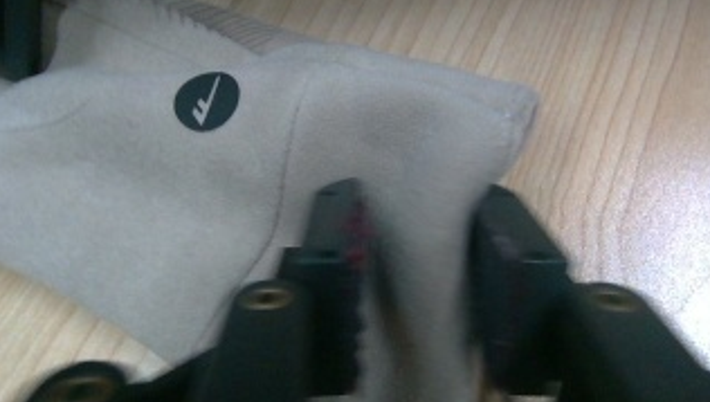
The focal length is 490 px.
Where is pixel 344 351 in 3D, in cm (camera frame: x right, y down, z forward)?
(-0.2, 2.3, 7.5)

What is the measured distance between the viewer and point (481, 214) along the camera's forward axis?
0.09 m

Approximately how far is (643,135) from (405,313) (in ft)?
0.24

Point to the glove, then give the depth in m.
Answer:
(230,187), 0.111 m

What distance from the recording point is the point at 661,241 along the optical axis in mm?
103

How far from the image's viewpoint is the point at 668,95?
0.12m

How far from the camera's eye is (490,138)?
3.74 inches

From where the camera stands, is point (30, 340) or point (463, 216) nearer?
point (463, 216)

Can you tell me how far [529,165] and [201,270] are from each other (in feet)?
0.26

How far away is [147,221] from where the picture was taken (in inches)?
4.55

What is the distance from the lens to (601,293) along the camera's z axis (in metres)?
0.07

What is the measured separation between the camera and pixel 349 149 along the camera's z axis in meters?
0.10

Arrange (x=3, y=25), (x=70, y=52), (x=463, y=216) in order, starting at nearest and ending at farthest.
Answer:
(x=463, y=216), (x=3, y=25), (x=70, y=52)

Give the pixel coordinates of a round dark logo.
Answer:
(205, 102)

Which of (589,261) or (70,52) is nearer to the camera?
(589,261)

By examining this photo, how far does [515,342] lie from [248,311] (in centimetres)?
4.1

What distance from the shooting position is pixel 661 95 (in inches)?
4.60

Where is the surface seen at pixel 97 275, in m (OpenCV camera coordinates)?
(-0.059, 0.017, 0.113)
